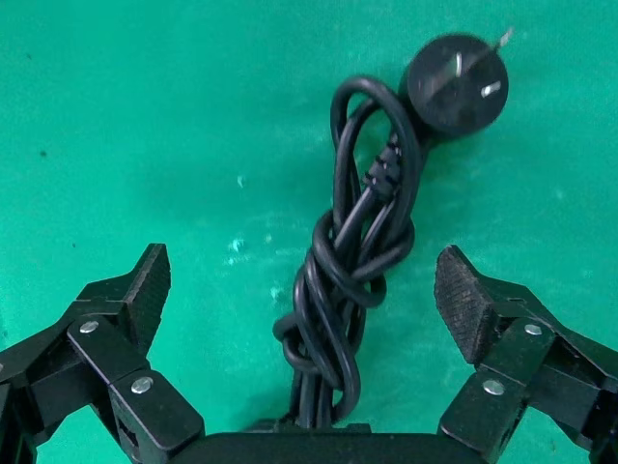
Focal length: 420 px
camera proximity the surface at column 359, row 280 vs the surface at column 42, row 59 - The surface at column 359, row 280
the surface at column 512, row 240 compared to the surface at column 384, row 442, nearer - The surface at column 384, row 442
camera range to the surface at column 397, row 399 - 0.21 m
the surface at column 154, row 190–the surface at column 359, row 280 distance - 0.11 m
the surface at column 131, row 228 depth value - 0.21 m
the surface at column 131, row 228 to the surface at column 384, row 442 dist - 0.18 m
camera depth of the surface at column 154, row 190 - 0.21 m
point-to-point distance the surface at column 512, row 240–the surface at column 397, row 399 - 0.09 m
